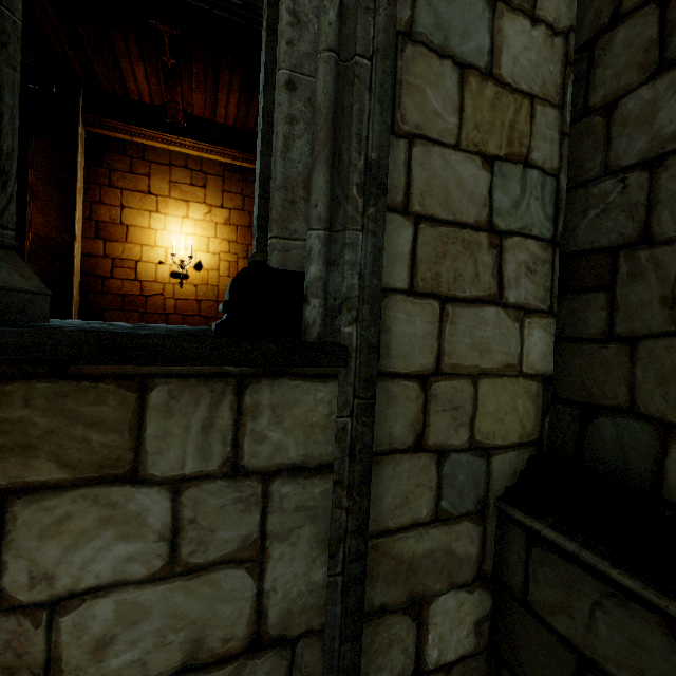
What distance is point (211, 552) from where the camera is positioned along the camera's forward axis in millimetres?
1202

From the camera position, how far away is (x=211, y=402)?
46.9 inches

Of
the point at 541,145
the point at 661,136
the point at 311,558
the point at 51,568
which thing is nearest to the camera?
the point at 51,568

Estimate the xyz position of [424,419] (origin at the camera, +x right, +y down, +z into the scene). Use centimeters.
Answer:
(39, 37, 153)

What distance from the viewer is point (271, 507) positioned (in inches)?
50.8

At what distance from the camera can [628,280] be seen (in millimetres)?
1531

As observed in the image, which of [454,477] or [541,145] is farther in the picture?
[541,145]

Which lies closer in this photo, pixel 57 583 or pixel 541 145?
pixel 57 583

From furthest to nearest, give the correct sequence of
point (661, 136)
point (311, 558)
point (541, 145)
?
point (541, 145)
point (661, 136)
point (311, 558)

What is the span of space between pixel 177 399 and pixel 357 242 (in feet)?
2.90

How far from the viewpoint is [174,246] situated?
7.23 meters

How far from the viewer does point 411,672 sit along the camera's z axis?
1.57m

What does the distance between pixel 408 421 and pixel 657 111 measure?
1734 mm

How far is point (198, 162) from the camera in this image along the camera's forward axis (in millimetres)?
7477

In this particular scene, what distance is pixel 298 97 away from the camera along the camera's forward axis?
1419 mm

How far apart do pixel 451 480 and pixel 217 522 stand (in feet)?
3.46

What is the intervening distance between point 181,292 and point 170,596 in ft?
23.6

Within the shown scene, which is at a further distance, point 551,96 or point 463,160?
point 551,96

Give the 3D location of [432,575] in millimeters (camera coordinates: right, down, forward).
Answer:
(444, 1115, 1589)

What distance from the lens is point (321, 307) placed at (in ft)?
4.37

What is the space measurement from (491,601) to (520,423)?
3.01ft

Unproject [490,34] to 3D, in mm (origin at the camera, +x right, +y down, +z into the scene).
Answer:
(721, -1434, 1596)

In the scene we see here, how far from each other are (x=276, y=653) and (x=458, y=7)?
2.83 meters
